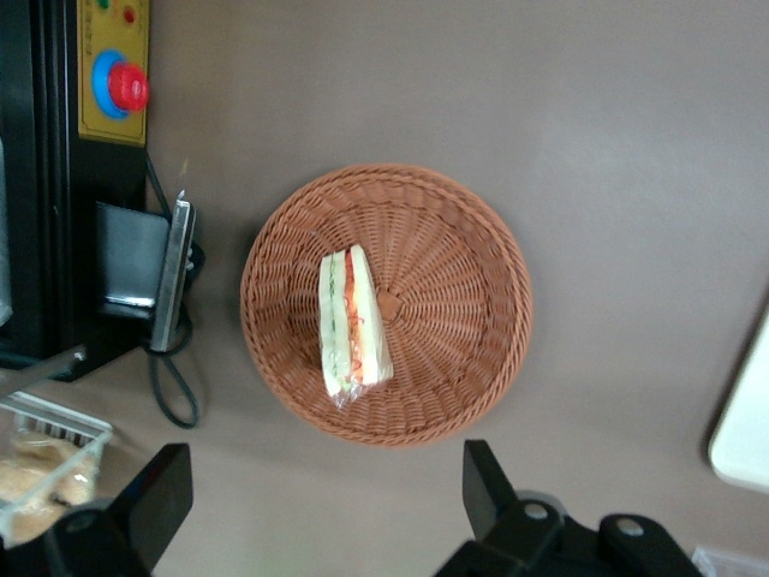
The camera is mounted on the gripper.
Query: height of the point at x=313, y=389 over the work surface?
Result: ~29 millimeters
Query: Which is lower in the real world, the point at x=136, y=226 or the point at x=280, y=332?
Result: the point at x=280, y=332
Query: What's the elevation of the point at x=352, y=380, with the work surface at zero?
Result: ~127 millimeters
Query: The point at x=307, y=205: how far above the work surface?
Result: ~47 millimeters
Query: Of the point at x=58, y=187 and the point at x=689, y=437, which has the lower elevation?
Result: the point at x=689, y=437
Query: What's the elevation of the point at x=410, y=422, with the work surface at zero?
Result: ~39 millimeters
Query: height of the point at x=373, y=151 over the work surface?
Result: ~0 millimeters
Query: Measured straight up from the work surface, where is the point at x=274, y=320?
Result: ~30 millimeters
